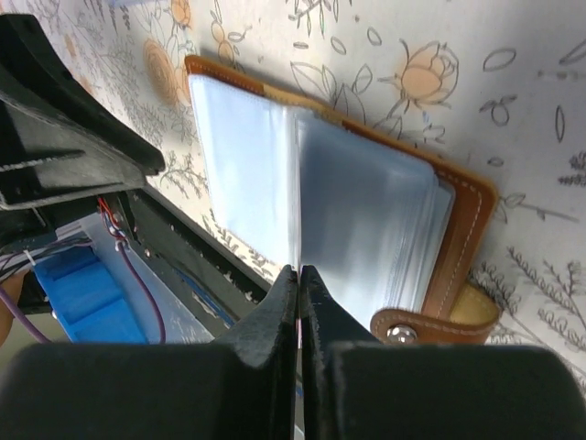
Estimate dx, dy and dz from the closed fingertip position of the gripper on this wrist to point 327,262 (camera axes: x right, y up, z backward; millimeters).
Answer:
(12, 1, -26)

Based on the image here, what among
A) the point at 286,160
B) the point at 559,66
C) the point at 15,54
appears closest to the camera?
the point at 559,66

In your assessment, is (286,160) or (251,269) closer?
(286,160)

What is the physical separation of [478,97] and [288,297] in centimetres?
7.6

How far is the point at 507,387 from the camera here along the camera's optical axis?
31 millimetres

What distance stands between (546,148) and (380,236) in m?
0.06

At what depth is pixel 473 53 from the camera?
0.336 feet

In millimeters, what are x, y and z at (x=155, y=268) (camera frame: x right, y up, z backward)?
(-161, -56, -467)

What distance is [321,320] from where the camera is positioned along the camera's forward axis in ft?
0.31

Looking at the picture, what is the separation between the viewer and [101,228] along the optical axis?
0.66 metres

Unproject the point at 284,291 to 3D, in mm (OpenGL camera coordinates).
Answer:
(-3, -21, -117)

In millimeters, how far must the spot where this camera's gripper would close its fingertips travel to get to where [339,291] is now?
35

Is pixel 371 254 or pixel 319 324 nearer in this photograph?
pixel 319 324

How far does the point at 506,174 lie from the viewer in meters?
0.11

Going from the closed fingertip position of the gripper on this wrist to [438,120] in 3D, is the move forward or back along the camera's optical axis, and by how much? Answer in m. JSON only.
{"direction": "back", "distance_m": 0.031}

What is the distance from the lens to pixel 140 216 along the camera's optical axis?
427 millimetres

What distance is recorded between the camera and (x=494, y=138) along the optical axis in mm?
108

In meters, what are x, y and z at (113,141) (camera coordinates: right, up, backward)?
(-0.106, 0.046, -0.236)

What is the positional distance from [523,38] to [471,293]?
3.15 inches

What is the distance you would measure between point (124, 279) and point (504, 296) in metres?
0.70

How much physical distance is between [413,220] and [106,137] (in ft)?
0.62

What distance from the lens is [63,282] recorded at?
0.79 metres

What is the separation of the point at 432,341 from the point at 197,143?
0.605ft

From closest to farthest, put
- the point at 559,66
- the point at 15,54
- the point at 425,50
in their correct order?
the point at 559,66 → the point at 425,50 → the point at 15,54

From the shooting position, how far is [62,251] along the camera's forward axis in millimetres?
846

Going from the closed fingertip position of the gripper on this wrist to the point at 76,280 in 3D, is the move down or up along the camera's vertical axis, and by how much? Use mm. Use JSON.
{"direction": "down", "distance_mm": 100}

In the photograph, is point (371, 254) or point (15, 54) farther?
point (15, 54)
